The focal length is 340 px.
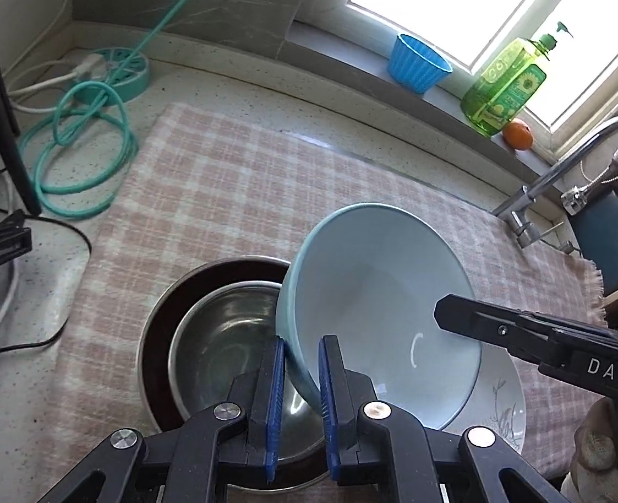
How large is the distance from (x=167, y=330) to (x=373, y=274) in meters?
0.116

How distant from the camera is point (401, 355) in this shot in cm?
17.1

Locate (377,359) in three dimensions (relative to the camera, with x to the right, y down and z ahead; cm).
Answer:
(3.6, 5.6, 16.9)

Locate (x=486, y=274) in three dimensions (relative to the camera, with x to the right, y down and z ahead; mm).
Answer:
(248, 31, 426)

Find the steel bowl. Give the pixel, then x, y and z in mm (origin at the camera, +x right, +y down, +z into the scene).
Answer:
(219,349), at (-55, 60, 197)

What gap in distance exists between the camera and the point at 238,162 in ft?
1.124

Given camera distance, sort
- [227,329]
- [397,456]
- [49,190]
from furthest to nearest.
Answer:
1. [49,190]
2. [227,329]
3. [397,456]

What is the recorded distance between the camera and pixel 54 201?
0.870 ft

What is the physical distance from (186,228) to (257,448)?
0.240 meters

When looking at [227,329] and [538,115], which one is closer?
[227,329]

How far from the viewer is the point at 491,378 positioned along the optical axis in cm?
29.5

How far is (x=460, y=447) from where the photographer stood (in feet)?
0.216

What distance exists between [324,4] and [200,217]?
17.82 inches

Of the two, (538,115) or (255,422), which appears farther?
(538,115)

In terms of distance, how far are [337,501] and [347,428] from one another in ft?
0.694

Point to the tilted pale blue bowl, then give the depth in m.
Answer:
(379, 315), 0.178 m

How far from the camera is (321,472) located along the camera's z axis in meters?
0.162

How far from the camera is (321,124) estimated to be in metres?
0.494

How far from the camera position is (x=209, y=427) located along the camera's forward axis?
72 millimetres
